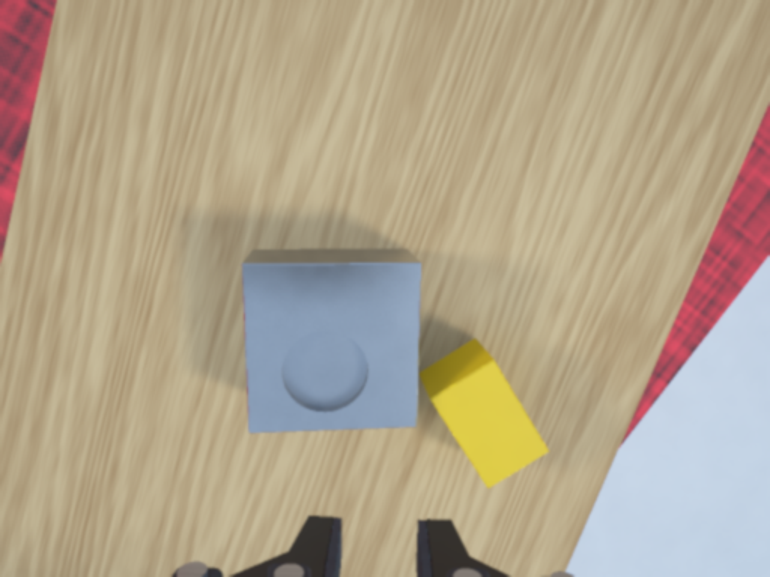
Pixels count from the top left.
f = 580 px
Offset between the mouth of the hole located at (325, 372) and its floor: 0.5 cm
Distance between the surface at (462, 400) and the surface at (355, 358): 5.3 cm
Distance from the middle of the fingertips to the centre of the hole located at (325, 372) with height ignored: 1.9 cm
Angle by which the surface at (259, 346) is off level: 0 degrees
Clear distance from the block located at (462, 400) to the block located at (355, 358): 0.7 cm
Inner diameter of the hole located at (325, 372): 3.7 cm
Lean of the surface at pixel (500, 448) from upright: 90 degrees
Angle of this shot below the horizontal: 76 degrees
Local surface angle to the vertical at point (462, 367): 0 degrees
